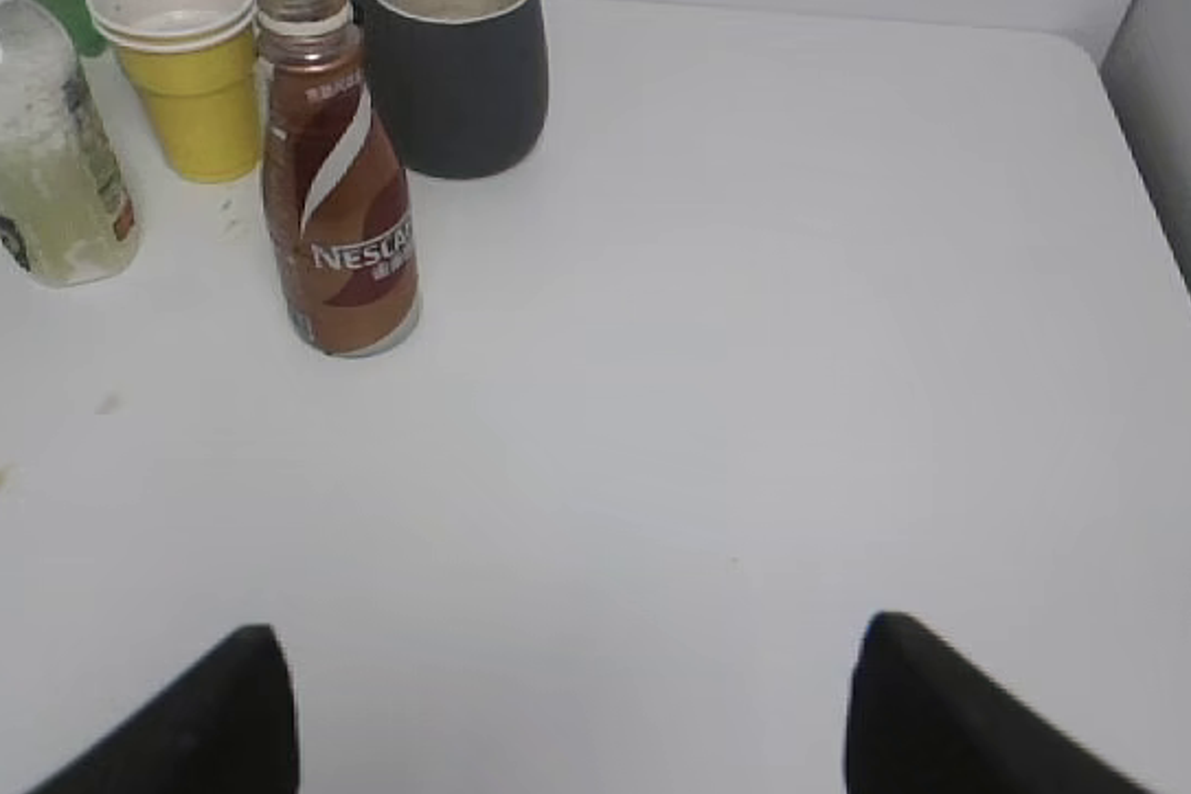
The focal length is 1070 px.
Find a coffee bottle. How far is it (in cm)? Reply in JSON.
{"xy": [338, 200], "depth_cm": 39.2}
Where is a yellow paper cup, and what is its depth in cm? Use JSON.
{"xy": [194, 84], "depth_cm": 47.0}
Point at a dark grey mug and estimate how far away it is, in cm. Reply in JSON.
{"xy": [455, 71], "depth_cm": 47.6}
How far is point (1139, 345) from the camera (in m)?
0.48
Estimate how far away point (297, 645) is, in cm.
37.5
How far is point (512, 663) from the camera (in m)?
0.38
